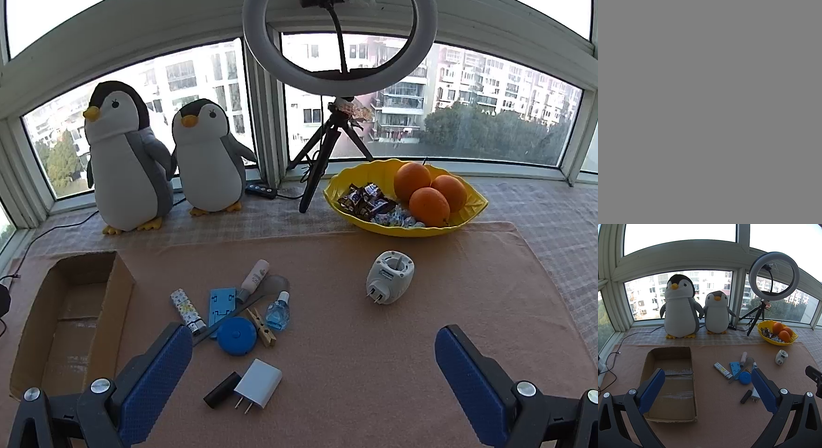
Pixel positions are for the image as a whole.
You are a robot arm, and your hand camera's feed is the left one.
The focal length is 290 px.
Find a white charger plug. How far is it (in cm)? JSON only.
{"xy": [258, 384], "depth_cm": 28.1}
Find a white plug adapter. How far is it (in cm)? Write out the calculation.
Location: (390, 277)
Opposite edges: (369, 269), (408, 286)
Apparent size = sqrt((408 - 369)**2 + (286 - 269)**2) = 43 px
Real size ~ 5.7 cm
Depth = focal length * real size / apparent size = 290 * 5.7 / 43 = 38.4 cm
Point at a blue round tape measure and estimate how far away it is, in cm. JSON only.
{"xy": [236, 336], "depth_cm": 33.3}
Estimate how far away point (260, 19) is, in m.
0.28
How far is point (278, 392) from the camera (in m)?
0.29
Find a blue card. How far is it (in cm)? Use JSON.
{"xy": [221, 303], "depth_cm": 38.0}
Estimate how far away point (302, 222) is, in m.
0.51
